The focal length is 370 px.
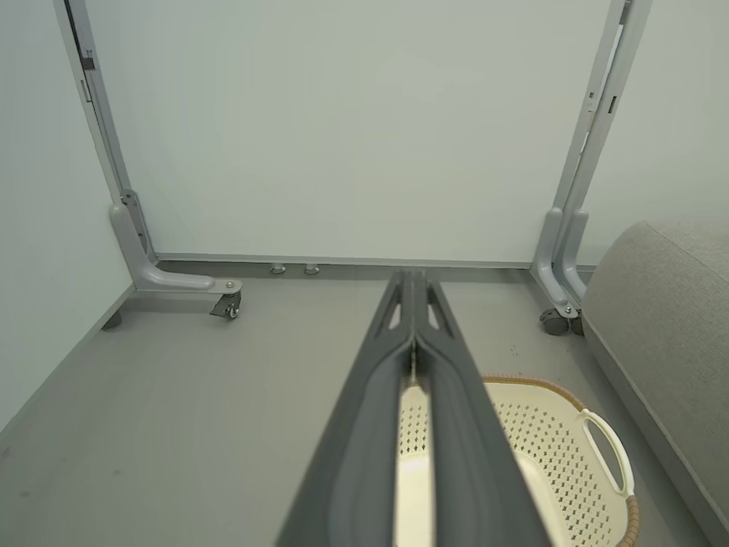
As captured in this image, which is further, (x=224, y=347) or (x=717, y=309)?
(x=224, y=347)

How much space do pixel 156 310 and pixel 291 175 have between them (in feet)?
1.39

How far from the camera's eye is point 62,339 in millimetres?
623

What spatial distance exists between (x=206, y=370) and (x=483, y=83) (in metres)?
0.77

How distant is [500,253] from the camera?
910mm

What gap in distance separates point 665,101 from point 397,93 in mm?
576

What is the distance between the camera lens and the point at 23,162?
0.53 meters

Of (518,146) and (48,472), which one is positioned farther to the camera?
(518,146)

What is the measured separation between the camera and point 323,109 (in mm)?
731

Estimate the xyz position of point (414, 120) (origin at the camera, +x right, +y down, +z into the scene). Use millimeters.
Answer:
(104, -314, 741)

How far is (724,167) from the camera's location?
30.44 inches

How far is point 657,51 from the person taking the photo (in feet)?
2.15

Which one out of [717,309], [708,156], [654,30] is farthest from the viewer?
[708,156]

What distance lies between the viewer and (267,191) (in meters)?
0.82

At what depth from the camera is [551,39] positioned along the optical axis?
655 mm

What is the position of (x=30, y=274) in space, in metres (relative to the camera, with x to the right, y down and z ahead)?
(-0.473, 0.001, 0.556)

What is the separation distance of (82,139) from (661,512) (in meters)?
1.07

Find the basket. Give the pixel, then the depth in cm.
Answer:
[561,448], 50.3 cm
